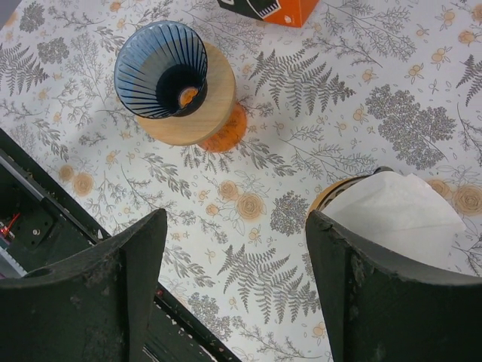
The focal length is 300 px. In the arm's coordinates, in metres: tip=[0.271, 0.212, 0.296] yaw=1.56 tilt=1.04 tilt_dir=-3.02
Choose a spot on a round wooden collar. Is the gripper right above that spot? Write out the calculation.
Round wooden collar: at (190, 130)
Where the gripper would land: (278, 222)
Offset right in the picture ≈ -0.080 m
Offset up in the picture ≈ 0.096 m
Picture right, in the arm's axes = (cos(yaw), sin(yaw)) = (cos(1.56), sin(1.56)) = (0.011, 1.000)
Picture up, in the arm's axes = (-sin(yaw), cos(yaw)) = (-1.000, 0.011)
Move = offset right * picture right + offset up * picture up = -0.080 * (0.011, 1.000) + 0.096 * (-1.000, 0.011) = (-0.097, -0.079) m
Target = tip + move = (0.271, 0.212) + (-0.097, -0.079) = (0.174, 0.133) m
Length of the move = sqrt((-0.097)^2 + (-0.079)^2) = 0.125 m
Lined up (within 0.02 m)? 0.125 >= 0.02, so no
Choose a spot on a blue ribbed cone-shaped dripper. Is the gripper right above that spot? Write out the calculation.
Blue ribbed cone-shaped dripper: at (161, 64)
Where the gripper would land: (278, 222)
Offset right in the picture ≈ -0.109 m
Offset up in the picture ≈ 0.168 m
Picture right, in the arm's axes = (cos(yaw), sin(yaw)) = (cos(1.56), sin(1.56)) = (0.011, 1.000)
Picture up, in the arm's axes = (-sin(yaw), cos(yaw)) = (-1.000, 0.011)
Move = offset right * picture right + offset up * picture up = -0.109 * (0.011, 1.000) + 0.168 * (-1.000, 0.011) = (-0.169, -0.107) m
Target = tip + move = (0.271, 0.212) + (-0.169, -0.107) = (0.102, 0.105) m
Length of the move = sqrt((-0.169)^2 + (-0.107)^2) = 0.200 m
Lined up (within 0.02 m)? 0.200 >= 0.02, so no
